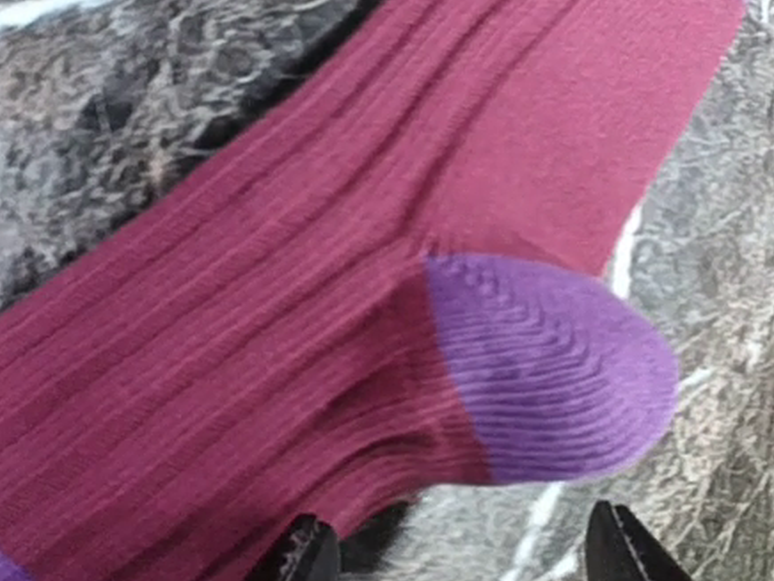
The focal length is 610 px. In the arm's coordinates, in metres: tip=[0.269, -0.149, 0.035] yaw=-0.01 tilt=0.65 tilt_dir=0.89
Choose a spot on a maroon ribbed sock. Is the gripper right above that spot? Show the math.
Maroon ribbed sock: pixel (361, 315)
Going straight down, the gripper lands at: (412, 491)
Offset right in the picture ≈ -0.012 m
Offset up in the picture ≈ 0.038 m
Picture right, in the arm's axes = (cos(yaw), sin(yaw)) = (cos(-0.01), sin(-0.01)) = (1.000, -0.010)
Picture up, in the arm's axes = (-sin(yaw), cos(yaw)) = (0.010, 1.000)
Move = offset right × picture right + offset up × picture up = -0.012 × (1.000, -0.010) + 0.038 × (0.010, 1.000) = (-0.012, 0.038) m
Goal = tip + move = (0.269, -0.149) + (-0.012, 0.038) = (0.257, -0.111) m
Length of the move = √((-0.012)² + 0.038²) = 0.040 m
Lined up (within 0.02 m)? 0.040 ≥ 0.02, so no
